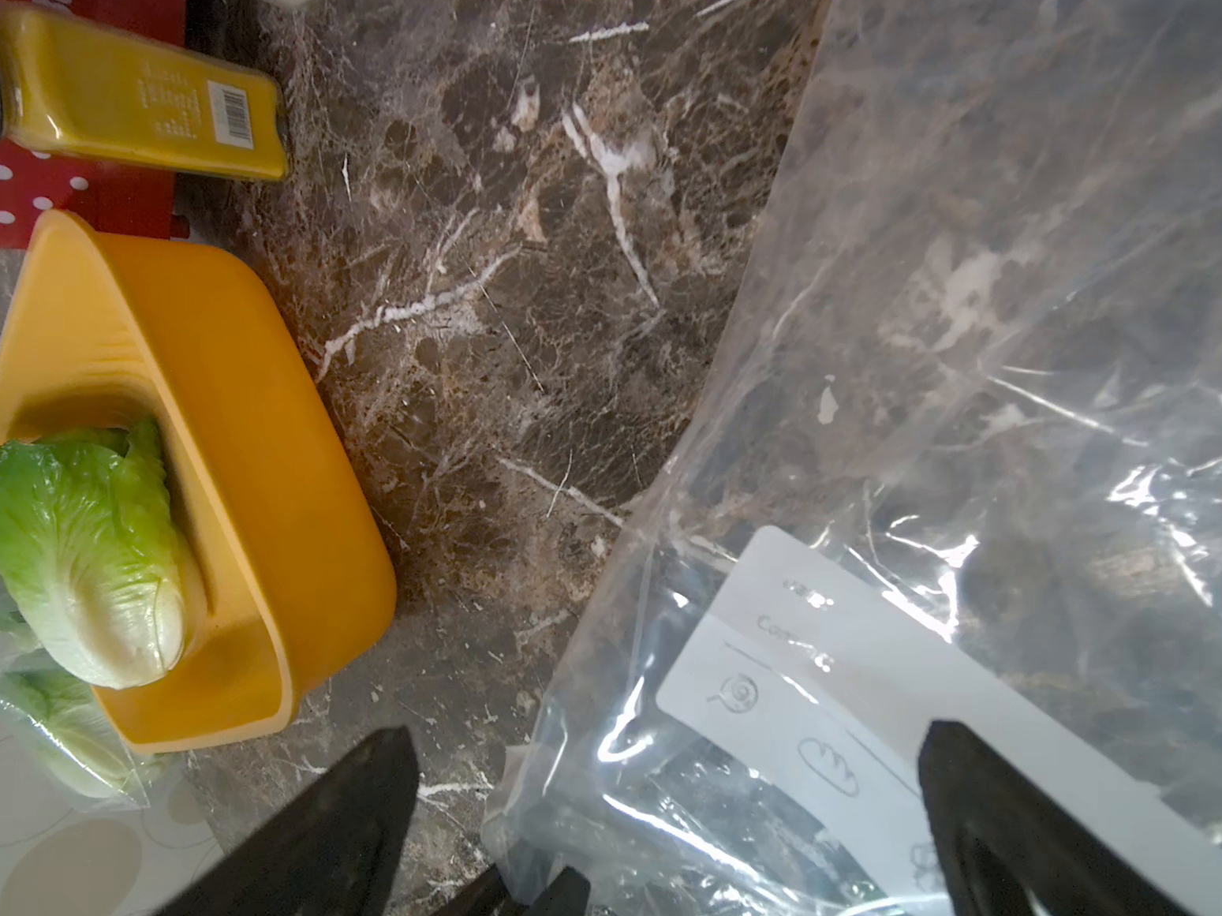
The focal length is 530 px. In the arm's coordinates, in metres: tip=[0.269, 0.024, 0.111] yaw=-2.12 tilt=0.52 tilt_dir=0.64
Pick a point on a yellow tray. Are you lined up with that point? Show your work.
Yellow tray: at (145, 329)
Where the gripper would land: (742, 638)
Offset right in the image ≈ -0.264 m
Offset up in the image ≈ 0.059 m
Image right, in the arm's axes = (cos(yaw), sin(yaw)) = (cos(-2.12), sin(-2.12)) = (-0.522, -0.853)
Image up, in the arm's axes = (-sin(yaw), cos(yaw)) = (0.853, -0.522)
Move = offset right × image right + offset up × image up = -0.264 × (-0.522, -0.853) + 0.059 × (0.853, -0.522) = (0.188, 0.194) m
Target = tip + move = (0.269, 0.024) + (0.188, 0.194) = (0.457, 0.218) m
Distance to move = √(0.188² + 0.194²) = 0.270 m
Lined up (within 0.02 m)? 0.270 ≥ 0.02, so no
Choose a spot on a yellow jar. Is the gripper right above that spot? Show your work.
Yellow jar: at (56, 83)
Where the gripper would land: (742, 638)
Offset right in the image ≈ -0.252 m
Offset up in the image ≈ 0.139 m
Image right, in the arm's axes = (cos(yaw), sin(yaw)) = (cos(-2.12), sin(-2.12)) = (-0.522, -0.853)
Image up, in the arm's axes = (-sin(yaw), cos(yaw)) = (0.853, -0.522)
Move = offset right × image right + offset up × image up = -0.252 × (-0.522, -0.853) + 0.139 × (0.853, -0.522) = (0.250, 0.142) m
Target = tip + move = (0.269, 0.024) + (0.250, 0.142) = (0.519, 0.166) m
Distance to move = √(0.250² + 0.142²) = 0.288 m
Lined up (within 0.02 m)? 0.288 ≥ 0.02, so no
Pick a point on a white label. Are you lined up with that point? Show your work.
White label: at (229, 99)
Where the gripper would land: (742, 638)
Offset right in the image ≈ -0.254 m
Offset up in the image ≈ 0.149 m
Image right, in the arm's axes = (cos(yaw), sin(yaw)) = (cos(-2.12), sin(-2.12)) = (-0.522, -0.853)
Image up, in the arm's axes = (-sin(yaw), cos(yaw)) = (0.853, -0.522)
Move = offset right × image right + offset up × image up = -0.254 × (-0.522, -0.853) + 0.149 × (0.853, -0.522) = (0.260, 0.139) m
Target = tip + move = (0.269, 0.024) + (0.260, 0.139) = (0.529, 0.163) m
Distance to move = √(0.260² + 0.139²) = 0.295 m
Lined up (within 0.02 m)? 0.295 ≥ 0.02, so no
